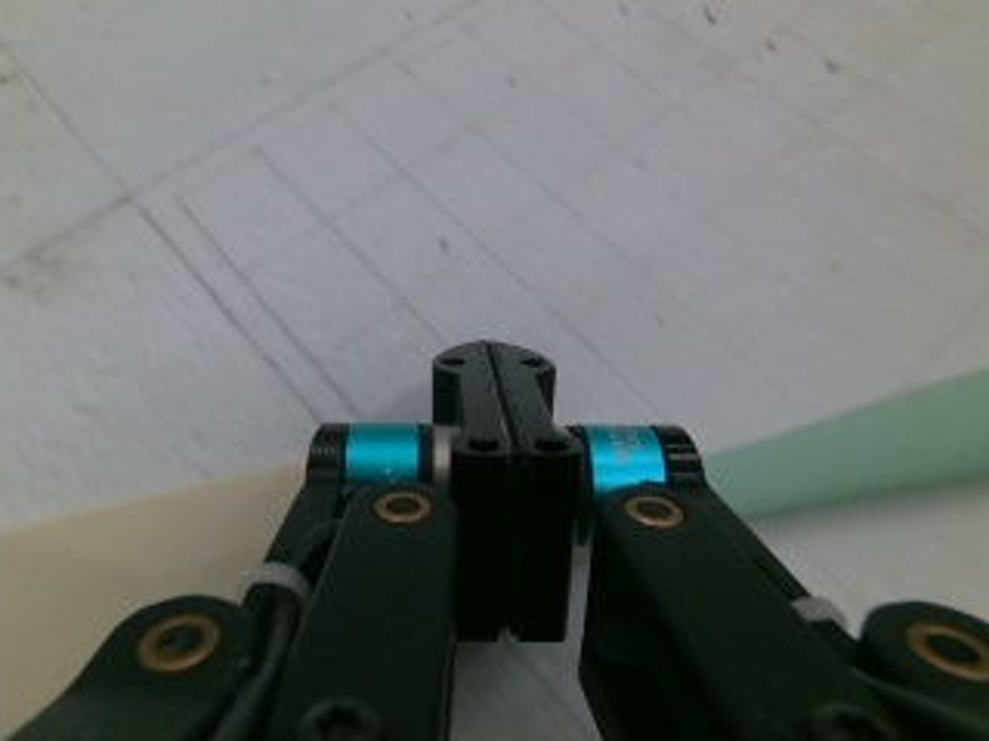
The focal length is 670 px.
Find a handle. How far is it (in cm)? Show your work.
Position in the image: (910, 443)
Edges: (890, 400), (912, 490)
Span in the image = √((912 - 890)² + (490 - 400)²) = 93 px
Real span ≈ 1.6 cm
Distance from the camera = focal length × real span / span in the image = 670 × 1.6 / 93 = 11.5 cm
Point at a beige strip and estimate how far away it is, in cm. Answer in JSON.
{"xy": [140, 541], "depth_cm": 10.6}
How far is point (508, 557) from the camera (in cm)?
7.9
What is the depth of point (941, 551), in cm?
10.8
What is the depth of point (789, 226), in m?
0.135
